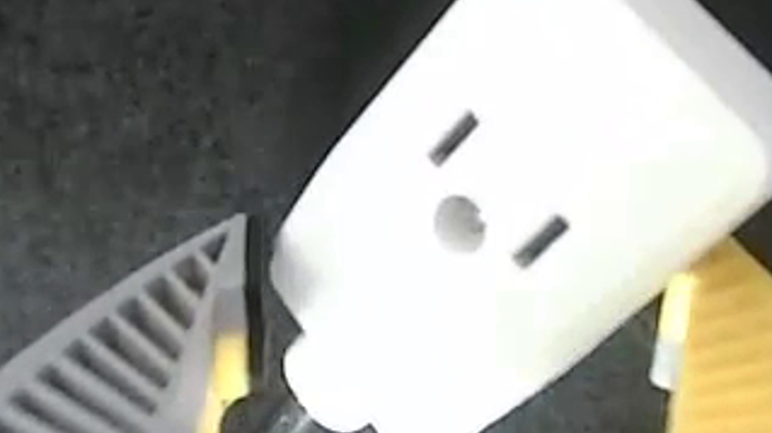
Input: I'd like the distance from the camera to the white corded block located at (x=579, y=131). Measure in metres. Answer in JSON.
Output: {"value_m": 0.098}
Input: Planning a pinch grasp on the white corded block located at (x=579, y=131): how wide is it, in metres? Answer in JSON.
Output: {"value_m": 0.031}
